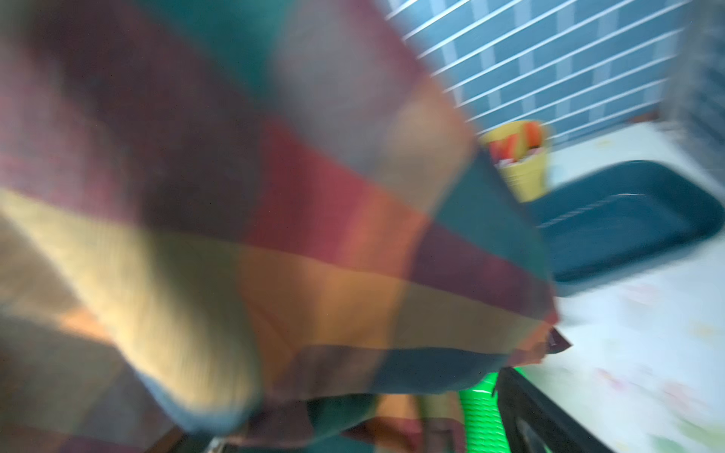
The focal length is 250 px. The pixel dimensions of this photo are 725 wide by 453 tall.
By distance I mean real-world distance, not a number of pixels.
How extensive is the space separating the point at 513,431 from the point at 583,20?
647 millimetres

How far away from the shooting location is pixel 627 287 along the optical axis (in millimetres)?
390

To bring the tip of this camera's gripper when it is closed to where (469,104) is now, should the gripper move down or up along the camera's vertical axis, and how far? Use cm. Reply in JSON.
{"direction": "up", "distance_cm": 32.6}

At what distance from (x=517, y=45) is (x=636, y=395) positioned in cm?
55.8

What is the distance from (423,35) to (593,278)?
487mm

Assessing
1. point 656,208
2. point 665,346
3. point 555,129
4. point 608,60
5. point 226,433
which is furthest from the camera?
point 555,129

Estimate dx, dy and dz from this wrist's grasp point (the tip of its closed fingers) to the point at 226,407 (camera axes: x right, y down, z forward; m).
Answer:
(-0.033, -0.014, -0.037)

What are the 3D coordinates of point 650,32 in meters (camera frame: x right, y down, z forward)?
(0.500, -0.334, 0.448)

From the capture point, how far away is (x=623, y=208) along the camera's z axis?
452 mm

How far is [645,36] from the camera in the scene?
45.4 centimetres

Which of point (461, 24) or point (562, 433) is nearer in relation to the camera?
point (562, 433)

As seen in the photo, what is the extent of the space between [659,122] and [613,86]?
0.129 metres

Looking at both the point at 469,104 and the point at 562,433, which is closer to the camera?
the point at 562,433

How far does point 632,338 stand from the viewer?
0.355m

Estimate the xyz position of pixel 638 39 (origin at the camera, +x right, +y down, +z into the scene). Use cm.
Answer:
(49.1, -32.9, 45.9)

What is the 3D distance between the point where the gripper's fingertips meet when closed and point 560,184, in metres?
0.633

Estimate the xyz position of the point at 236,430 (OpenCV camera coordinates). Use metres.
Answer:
(-0.032, 0.045, 0.063)

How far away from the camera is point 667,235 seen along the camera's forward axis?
15.67 inches

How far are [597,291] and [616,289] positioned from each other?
0.079 feet

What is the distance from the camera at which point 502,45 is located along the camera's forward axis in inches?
19.40

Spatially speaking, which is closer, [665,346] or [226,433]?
[226,433]

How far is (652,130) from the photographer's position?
20.51 inches

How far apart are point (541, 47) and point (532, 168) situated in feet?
0.786

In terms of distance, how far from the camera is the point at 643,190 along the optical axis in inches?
17.18

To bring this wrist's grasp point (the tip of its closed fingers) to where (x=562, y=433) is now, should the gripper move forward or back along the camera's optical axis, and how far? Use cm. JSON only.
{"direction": "back", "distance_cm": 3.1}

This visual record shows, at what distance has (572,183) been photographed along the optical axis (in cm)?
45.9

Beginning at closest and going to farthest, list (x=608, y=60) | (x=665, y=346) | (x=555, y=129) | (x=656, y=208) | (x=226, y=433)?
(x=226, y=433), (x=665, y=346), (x=656, y=208), (x=608, y=60), (x=555, y=129)
